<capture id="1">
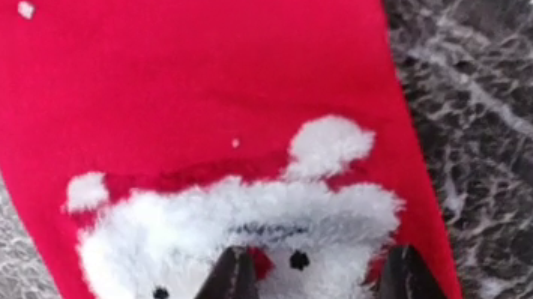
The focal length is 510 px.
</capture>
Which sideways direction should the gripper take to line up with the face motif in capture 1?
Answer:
Left
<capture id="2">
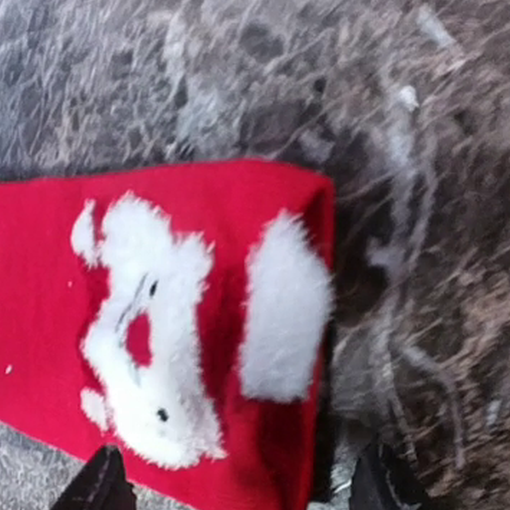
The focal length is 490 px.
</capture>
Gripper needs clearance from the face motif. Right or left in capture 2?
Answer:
Right
